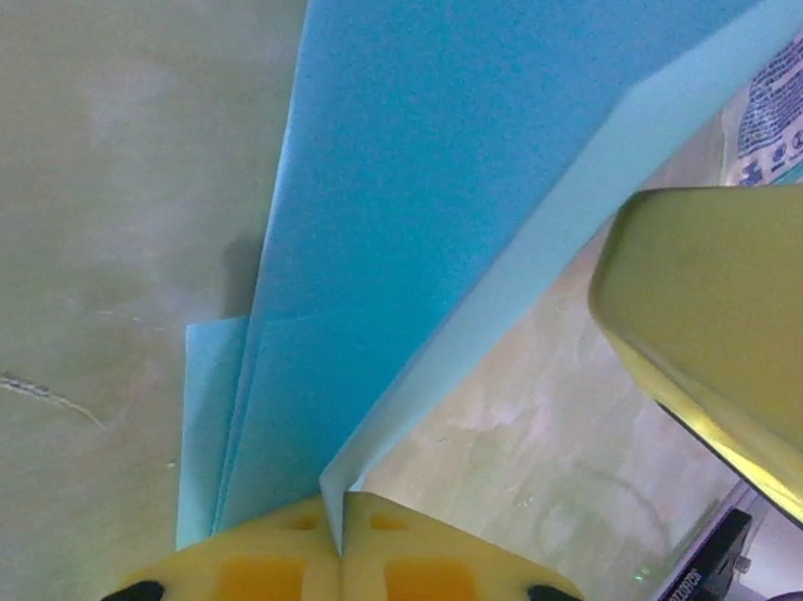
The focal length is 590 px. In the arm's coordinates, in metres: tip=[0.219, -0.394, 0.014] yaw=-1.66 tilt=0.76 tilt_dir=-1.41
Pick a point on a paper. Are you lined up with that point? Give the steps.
Paper: pixel (454, 144)
Where the gripper would land if lowered vertically: (342, 487)
Gap right in the image ≈ 0.015 m
Gap up in the image ≈ 0.054 m
Image right, in the arm's axes = (cos(yaw), sin(yaw)) = (cos(-1.66), sin(-1.66)) = (-0.089, -0.996)
Image up, in the arm's axes = (-sin(yaw), cos(yaw)) = (0.996, -0.089)
Move = gap right * image right + gap up * image up = 0.015 * (-0.089, -0.996) + 0.054 * (0.996, -0.089) = (0.052, -0.020) m
New position = tip + move = (0.219, -0.394) + (0.052, -0.020) = (0.271, -0.414) m
Distance to move = sqrt(0.052^2 + (-0.020)^2) = 0.056 m
Lined up (within 0.02 m)? 0.056 >= 0.02, so no
